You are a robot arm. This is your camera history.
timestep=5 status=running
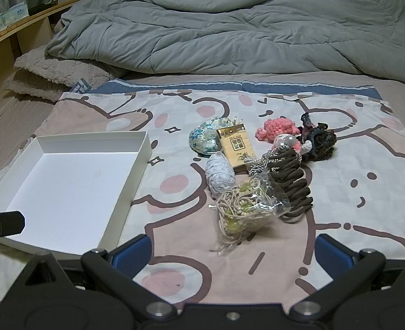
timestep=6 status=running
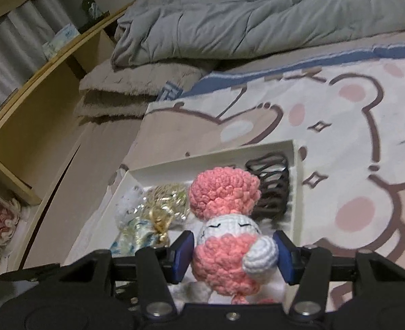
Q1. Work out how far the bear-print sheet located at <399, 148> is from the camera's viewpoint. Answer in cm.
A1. Roughly 25.6 cm.

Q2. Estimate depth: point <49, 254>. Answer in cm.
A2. Roughly 52.3 cm.

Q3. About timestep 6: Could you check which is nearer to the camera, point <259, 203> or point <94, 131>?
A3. Point <259, 203>.

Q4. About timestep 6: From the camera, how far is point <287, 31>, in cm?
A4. Roughly 55.4 cm.

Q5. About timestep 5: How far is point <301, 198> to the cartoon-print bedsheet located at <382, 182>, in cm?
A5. Roughly 17.5 cm.

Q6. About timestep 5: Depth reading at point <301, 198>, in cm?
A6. Roughly 35.1 cm.

